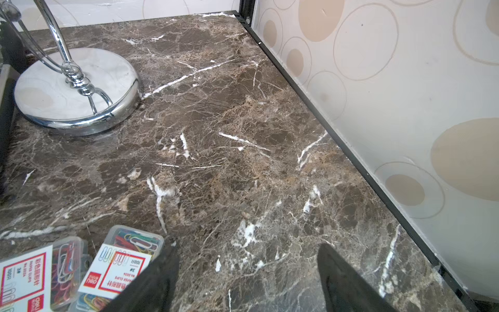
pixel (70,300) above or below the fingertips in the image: Below
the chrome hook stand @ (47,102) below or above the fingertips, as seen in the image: Above
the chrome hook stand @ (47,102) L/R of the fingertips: Left
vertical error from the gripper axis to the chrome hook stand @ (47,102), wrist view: 2 inches up
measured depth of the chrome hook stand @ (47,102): 9 inches
